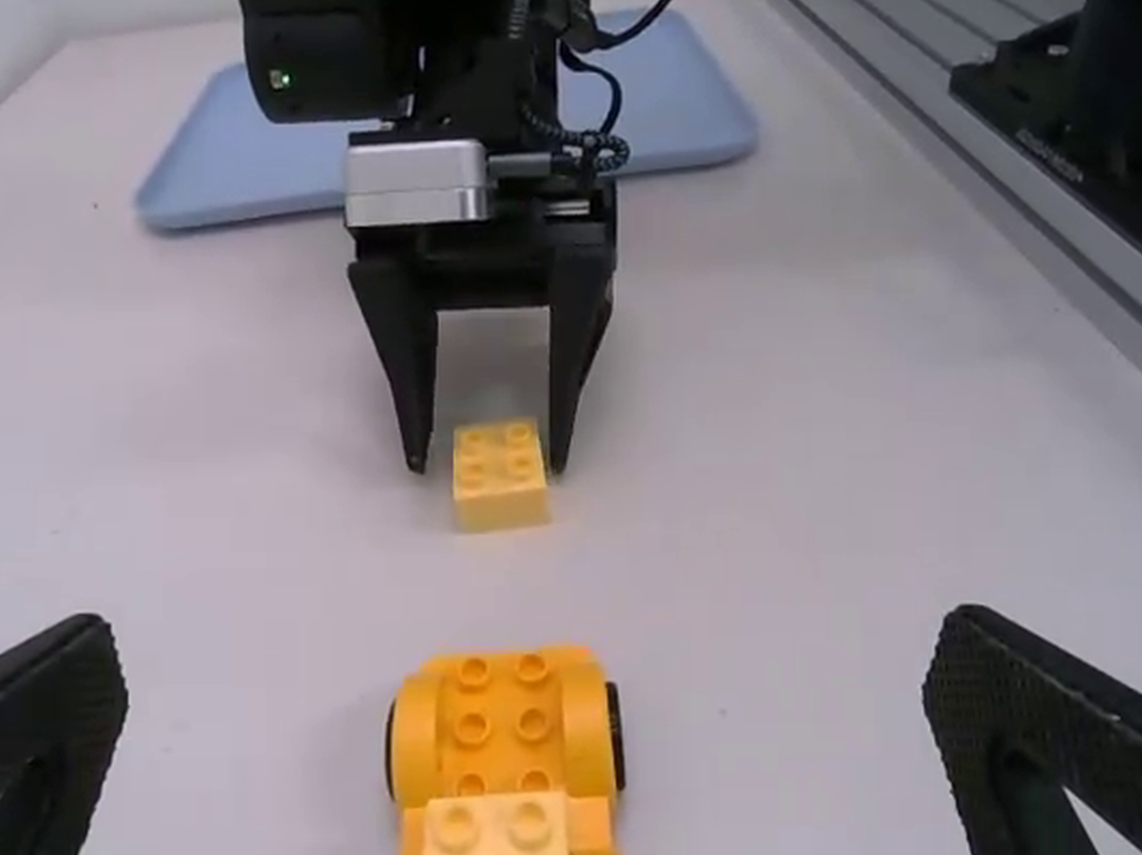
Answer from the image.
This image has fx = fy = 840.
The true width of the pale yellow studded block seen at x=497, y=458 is 3.2 cm.
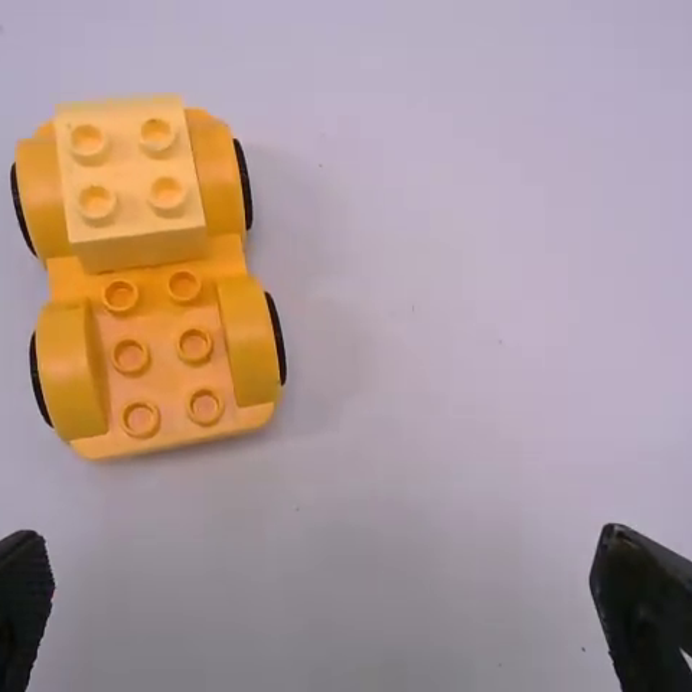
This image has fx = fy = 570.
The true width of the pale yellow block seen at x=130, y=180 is 3.2 cm.
